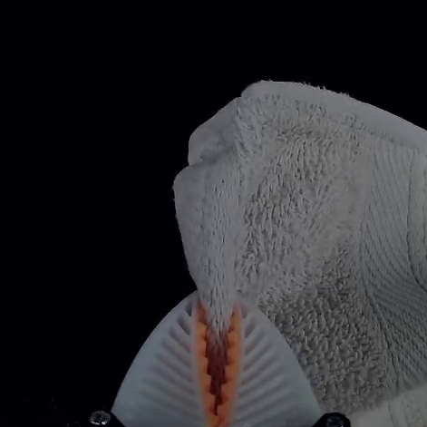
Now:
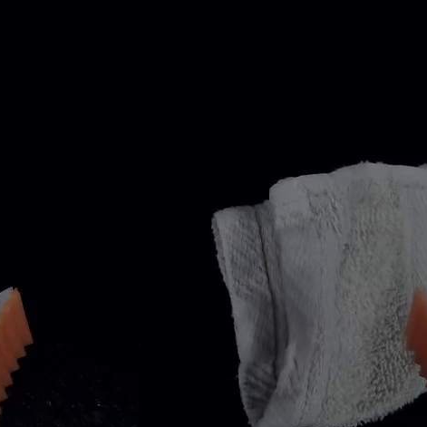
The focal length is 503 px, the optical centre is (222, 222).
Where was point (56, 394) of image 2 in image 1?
out of view
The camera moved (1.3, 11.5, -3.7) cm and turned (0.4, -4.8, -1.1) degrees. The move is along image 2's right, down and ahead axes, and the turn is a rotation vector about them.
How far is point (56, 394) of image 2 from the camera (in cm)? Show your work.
Match in image 1: out of view, so can't triangulate
Estimated depth ≈ 18.6 cm
